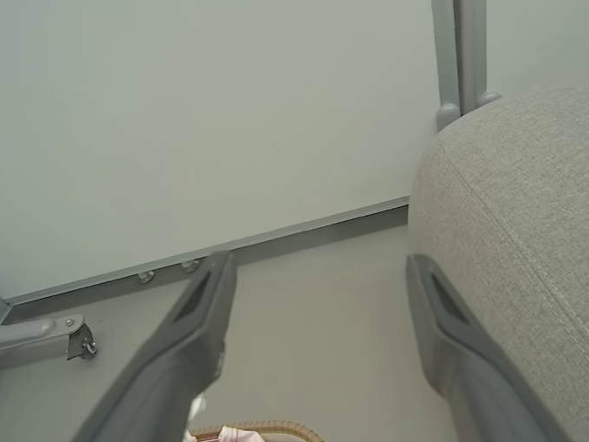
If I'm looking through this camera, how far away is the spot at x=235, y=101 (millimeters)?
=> about 693mm
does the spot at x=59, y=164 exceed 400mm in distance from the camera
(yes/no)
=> yes
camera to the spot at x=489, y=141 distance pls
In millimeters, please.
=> about 381mm
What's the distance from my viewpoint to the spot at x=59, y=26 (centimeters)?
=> about 62.2cm
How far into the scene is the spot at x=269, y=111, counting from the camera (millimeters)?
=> about 705mm
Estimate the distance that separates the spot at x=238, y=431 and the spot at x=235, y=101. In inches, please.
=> about 19.1in
